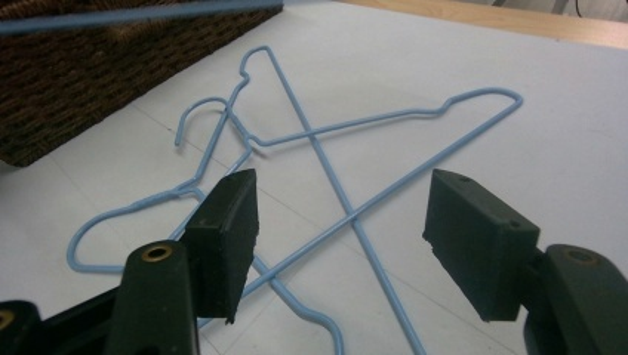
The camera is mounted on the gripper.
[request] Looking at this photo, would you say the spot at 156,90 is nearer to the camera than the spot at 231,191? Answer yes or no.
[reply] no
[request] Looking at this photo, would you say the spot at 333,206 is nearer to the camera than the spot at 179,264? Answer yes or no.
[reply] no
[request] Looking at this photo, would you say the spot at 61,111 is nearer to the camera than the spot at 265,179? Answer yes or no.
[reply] no
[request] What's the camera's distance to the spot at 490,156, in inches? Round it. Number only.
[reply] 9
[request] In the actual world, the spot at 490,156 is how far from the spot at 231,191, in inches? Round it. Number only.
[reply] 8
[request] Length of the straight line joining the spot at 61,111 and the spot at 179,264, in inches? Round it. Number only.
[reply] 13
